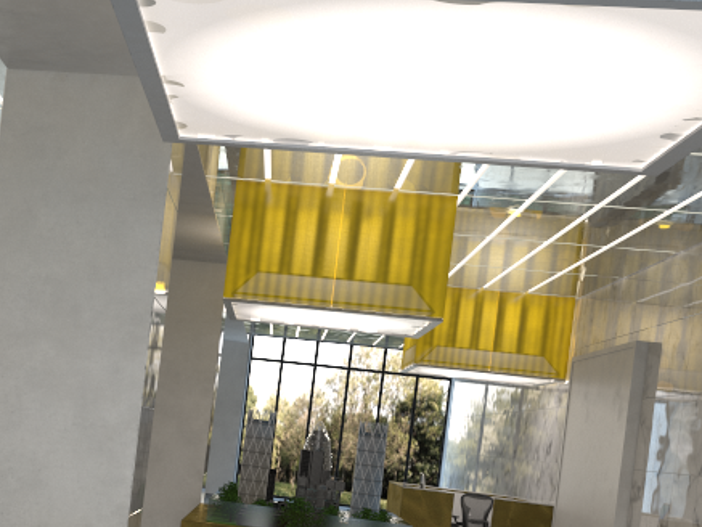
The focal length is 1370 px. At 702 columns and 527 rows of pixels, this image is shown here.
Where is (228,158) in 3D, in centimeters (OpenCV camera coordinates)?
(-162, -143, 1913)

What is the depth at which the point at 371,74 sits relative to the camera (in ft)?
24.8

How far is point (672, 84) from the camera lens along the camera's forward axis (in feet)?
24.6

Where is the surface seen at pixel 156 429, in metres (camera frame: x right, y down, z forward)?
(-3.53, 3.10, 26.02)

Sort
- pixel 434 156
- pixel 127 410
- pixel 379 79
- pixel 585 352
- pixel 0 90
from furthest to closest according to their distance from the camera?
pixel 585 352
pixel 0 90
pixel 127 410
pixel 434 156
pixel 379 79

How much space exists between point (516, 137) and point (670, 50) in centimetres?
196

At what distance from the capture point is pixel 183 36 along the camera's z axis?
7.00 meters

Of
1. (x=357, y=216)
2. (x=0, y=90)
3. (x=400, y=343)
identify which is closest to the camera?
(x=0, y=90)

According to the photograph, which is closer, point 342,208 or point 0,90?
point 0,90

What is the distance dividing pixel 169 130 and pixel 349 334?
38768 mm

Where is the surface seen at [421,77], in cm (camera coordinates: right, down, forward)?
(33, -94, 759)

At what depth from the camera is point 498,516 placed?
101ft

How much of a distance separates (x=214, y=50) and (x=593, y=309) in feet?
77.6

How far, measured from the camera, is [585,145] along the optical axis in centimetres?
894

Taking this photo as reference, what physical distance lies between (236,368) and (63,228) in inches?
1425

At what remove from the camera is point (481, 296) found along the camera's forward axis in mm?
31631

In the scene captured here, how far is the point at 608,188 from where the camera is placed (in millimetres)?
19529

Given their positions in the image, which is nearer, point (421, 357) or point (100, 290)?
point (100, 290)

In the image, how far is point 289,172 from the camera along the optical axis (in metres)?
19.9

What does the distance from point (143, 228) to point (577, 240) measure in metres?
12.5

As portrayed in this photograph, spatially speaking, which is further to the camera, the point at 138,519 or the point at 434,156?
the point at 138,519

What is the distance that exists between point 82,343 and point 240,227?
326 inches

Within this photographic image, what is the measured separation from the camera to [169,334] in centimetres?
2624
